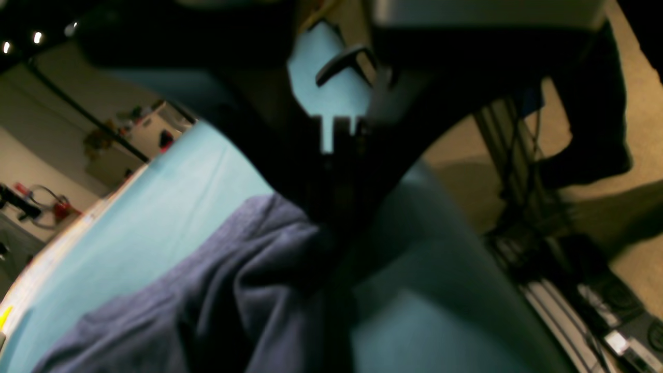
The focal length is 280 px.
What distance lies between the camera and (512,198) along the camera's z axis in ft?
2.192

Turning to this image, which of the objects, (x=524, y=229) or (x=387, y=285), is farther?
(x=524, y=229)

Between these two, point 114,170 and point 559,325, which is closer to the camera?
point 559,325

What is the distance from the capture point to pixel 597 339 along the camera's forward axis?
0.530 m

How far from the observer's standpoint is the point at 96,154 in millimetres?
3982

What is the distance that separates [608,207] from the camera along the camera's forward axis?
2.343 ft

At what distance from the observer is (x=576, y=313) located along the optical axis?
1.883 feet

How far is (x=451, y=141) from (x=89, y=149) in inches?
190.51

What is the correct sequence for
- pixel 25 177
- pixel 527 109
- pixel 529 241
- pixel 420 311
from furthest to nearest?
pixel 25 177, pixel 529 241, pixel 527 109, pixel 420 311

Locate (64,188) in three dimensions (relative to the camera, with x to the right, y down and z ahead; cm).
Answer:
(-343.3, 2.6, 357.5)

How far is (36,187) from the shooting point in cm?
325.5

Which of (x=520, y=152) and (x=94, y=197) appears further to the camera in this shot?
(x=94, y=197)

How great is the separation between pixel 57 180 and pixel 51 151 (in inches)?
15.91

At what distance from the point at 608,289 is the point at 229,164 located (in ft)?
2.600

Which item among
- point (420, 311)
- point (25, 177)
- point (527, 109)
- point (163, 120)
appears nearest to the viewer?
point (420, 311)

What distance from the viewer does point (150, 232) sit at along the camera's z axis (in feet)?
0.986

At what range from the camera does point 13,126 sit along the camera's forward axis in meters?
3.243

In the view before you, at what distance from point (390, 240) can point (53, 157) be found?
5026 millimetres

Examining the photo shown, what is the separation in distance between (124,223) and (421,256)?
0.494 m

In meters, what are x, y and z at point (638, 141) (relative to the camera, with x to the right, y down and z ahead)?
(0.872, -0.128, 0.773)

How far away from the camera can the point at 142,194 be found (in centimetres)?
52.9

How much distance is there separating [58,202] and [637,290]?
480.1cm

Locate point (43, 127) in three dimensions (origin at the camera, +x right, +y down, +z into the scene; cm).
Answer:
(-373.3, -76.7, 356.5)
